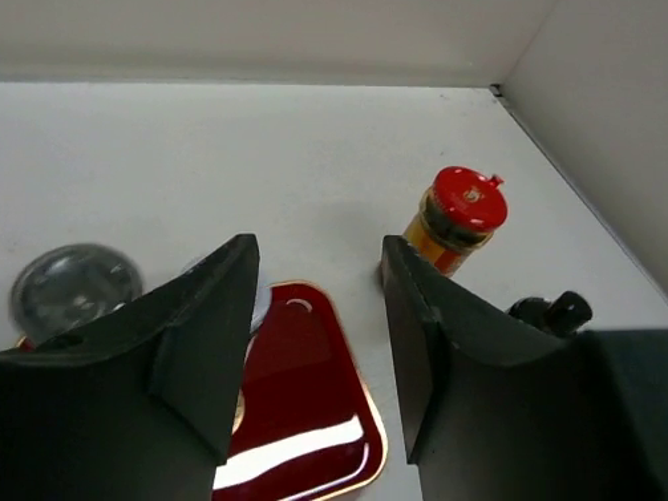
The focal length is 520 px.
What advance is still needed to bring the fingertips level with the red tray at <310, 435>? Answer: 0.8 in
lateral delta fingertips to the red tray at <310, 435> Answer: left by 0.5 in
